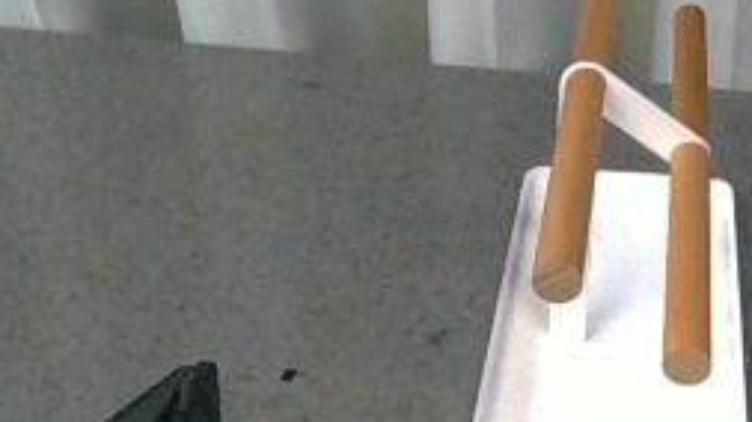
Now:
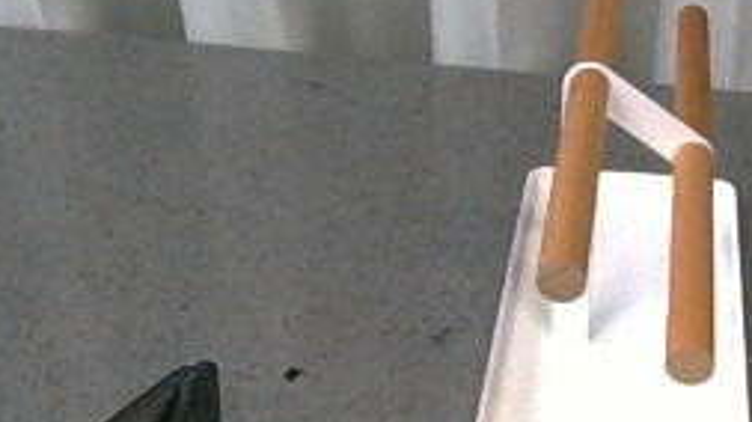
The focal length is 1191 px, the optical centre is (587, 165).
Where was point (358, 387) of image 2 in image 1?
[354, 388]
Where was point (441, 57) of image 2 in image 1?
[438, 57]
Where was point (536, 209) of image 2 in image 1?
[533, 209]
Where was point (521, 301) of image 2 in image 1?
[518, 302]
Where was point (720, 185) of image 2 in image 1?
[717, 185]
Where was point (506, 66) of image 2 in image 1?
[504, 66]
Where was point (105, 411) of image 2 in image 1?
[101, 413]
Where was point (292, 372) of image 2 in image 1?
[289, 374]
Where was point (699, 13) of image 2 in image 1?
[697, 12]
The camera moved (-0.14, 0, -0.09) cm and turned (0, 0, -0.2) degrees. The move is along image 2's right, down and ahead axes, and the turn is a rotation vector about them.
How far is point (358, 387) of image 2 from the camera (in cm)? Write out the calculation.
Match in image 1: (354, 388)
Lens distortion: small
Without the rotation = (354, 388) rotated by (0, 0, 0.2) degrees = (353, 387)
Parallax in x = 353 − 358 = -5 px, too small to triangulate
Depth by eye ≈ 49.0 cm
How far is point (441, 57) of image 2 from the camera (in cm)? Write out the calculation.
Match in image 1: (438, 57)
Lens distortion: small
Without the rotation = (438, 57) rotated by (0, 0, 0.2) degrees = (438, 56)
Parallax in x = 438 − 441 = -3 px, too small to triangulate
Depth by eye ≈ 74.6 cm
